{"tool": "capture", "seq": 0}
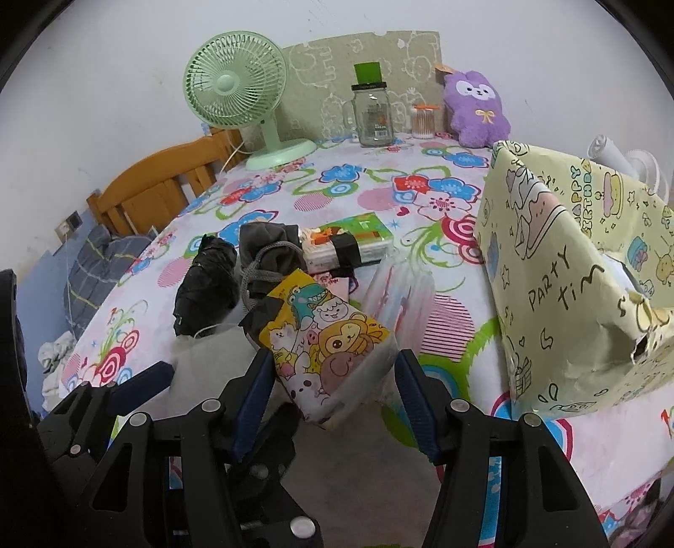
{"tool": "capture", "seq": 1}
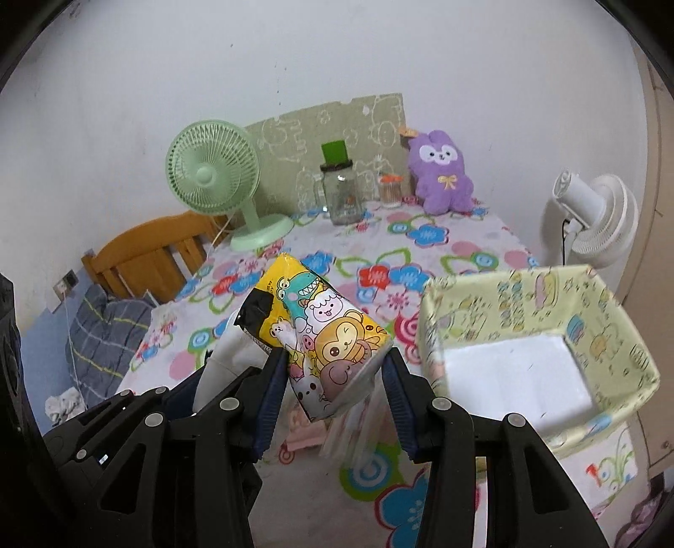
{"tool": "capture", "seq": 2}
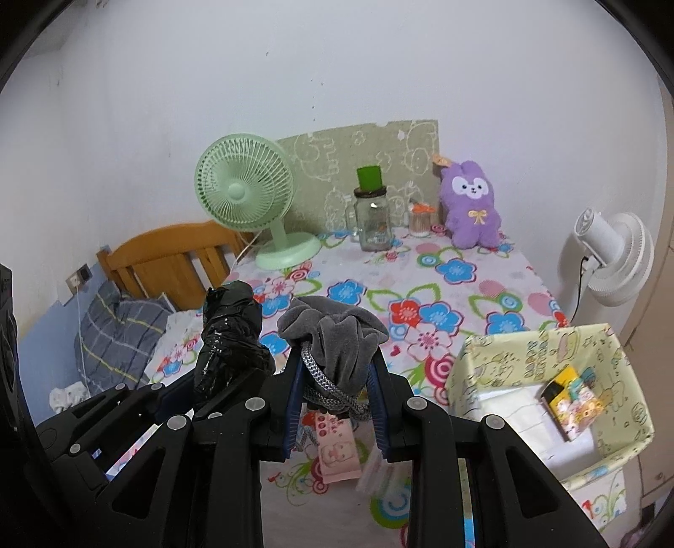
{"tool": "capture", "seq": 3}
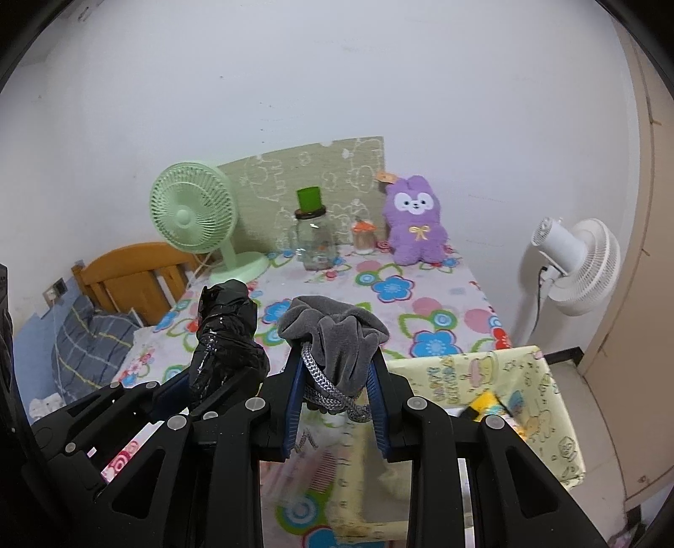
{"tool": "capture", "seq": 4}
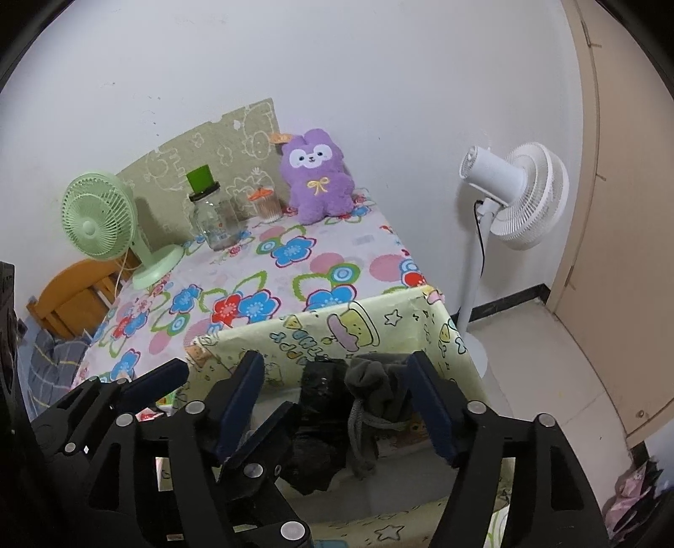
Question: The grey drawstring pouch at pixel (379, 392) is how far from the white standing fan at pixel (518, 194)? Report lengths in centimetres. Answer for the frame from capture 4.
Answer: 58.7

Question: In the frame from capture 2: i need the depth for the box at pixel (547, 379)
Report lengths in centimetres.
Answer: 21.1

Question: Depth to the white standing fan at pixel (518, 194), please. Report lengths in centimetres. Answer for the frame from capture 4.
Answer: 46.6

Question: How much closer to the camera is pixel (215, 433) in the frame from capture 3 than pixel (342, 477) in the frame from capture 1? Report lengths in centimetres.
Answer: 11.7

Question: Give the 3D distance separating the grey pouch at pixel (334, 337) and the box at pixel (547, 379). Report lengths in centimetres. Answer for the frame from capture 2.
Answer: 28.1

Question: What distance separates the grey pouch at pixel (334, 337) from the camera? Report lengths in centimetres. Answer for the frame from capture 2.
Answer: 10.6

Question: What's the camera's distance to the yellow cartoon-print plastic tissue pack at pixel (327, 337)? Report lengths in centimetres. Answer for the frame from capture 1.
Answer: 10.7

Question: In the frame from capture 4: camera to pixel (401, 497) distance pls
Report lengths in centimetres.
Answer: 14.2

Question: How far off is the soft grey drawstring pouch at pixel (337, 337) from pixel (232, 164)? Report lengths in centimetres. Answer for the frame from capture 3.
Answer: 68.3

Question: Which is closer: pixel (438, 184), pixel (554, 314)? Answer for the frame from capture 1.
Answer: pixel (554, 314)

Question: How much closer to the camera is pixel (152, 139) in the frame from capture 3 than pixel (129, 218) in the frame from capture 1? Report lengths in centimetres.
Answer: 18.5

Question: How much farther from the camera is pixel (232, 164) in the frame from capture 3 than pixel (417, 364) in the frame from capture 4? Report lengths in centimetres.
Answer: 51.4

